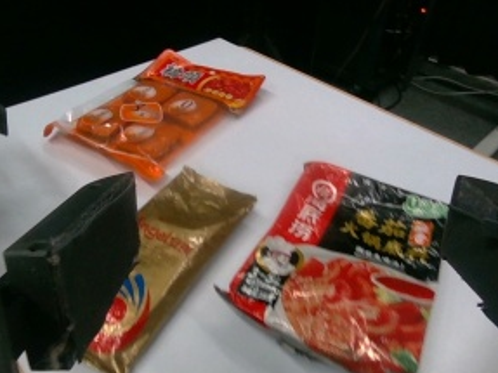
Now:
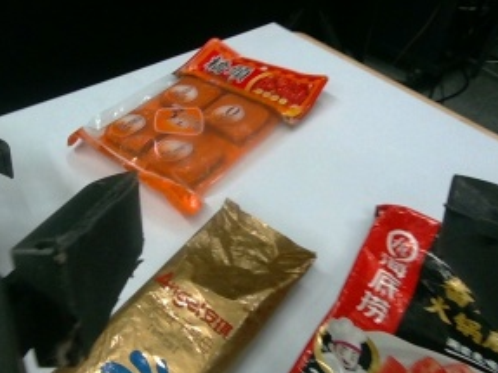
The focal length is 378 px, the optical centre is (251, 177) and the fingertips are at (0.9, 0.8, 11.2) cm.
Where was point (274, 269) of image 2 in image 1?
[224, 211]
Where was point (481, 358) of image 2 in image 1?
[379, 256]
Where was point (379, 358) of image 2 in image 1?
[304, 259]
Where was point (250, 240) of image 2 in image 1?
[205, 195]
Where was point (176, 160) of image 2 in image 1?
[140, 140]
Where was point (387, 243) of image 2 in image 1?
[312, 189]
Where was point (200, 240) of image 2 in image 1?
[164, 195]
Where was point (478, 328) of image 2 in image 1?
[378, 240]
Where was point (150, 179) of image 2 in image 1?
[120, 156]
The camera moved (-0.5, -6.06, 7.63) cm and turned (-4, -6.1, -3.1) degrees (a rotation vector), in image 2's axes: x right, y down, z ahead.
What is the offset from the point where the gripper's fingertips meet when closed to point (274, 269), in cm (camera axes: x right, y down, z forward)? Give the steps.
Match in image 1: (224, 211)
Lens distortion: small
With the camera's turn undone = (224, 211) rotated by (4, 6.1, 3.1) degrees = (263, 184)
Parallax in y = 184 - 269 = -85 px
Pixels from centre = 184 - 177 = 7 px
Depth = (focal length · move down - pixels from centre · move ahead) / parallax = (378 · (-6.06) - 7 · 7.63) / (-85) = (-2290.68 - 53.41) / (-85) = -2344.09 / (-85) = 27.6 cm
Right of the camera = (x - centre x) · depth / focal length = (274 - 251) · 27.6 / 378 = 1.7 cm
Down from the camera = (y - centre y) · depth / focal length = (269 - 177) · 27.6 / 378 = 6.7 cm
Offset = (right, down, depth) - fingertips = (1.7, 6.7, 27.6) - (0.9, 0.8, 11.2) = (0.8, 5.9, 16.4) cm
Between the fingers? no
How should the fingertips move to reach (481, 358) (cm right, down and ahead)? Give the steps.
Match in image 1: (379, 256)
Lens distortion: small
With the camera's turn undone = (379, 256) rotated by (4, 6.1, 3.1) degrees = (420, 240)
Parallax in y = 240 - 358 = -118 px
Pixels from centre = 240 - 177 = 63 px
Depth = (focal length · move down - pixels from centre · move ahead) / parallax = (378 · (-6.06) - 63 · 7.63) / (-118) = (-2290.68 - 480.69) / (-118) = -2771.37 / (-118) = 23.5 cm
Right of the camera ≈ 14.5 cm
Down from the camera ≈ 11.4 cm
Offset = (right, down, depth) - fingertips = (14.5, 11.4, 23.5) - (0.9, 0.8, 11.2) = (13.6, 10.6, 12.3) cm
Between the fingers? no
